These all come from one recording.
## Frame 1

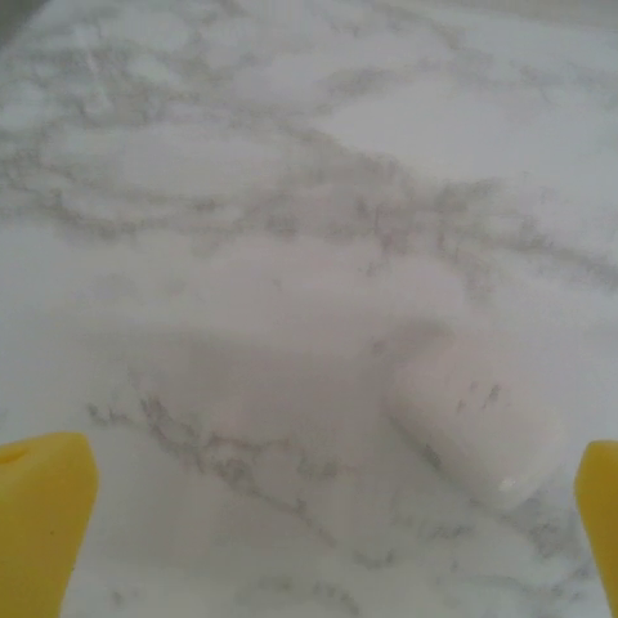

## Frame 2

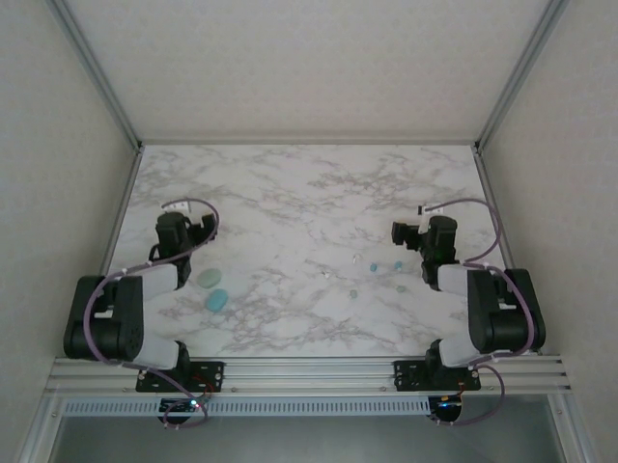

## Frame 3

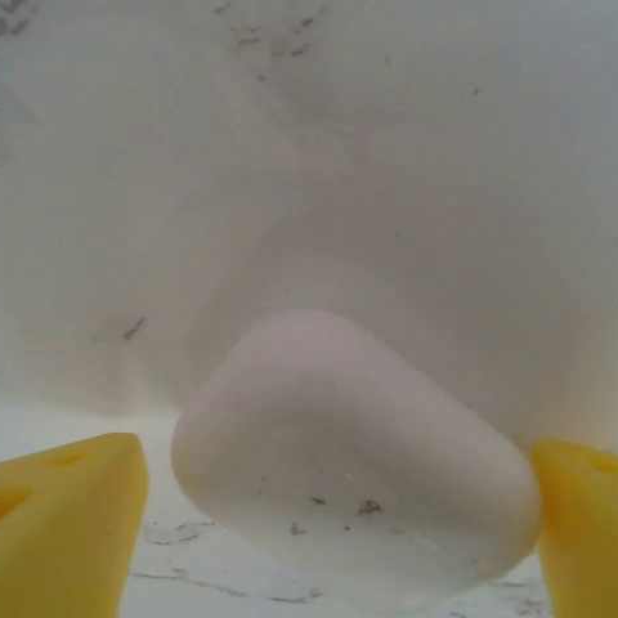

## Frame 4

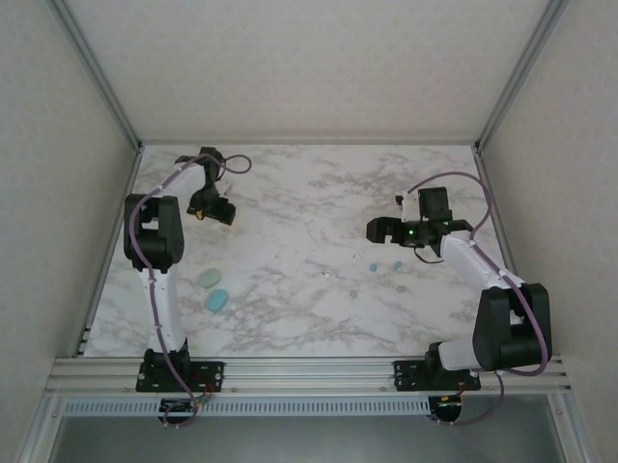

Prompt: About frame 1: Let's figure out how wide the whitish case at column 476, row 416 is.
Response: 6.3 cm or so.

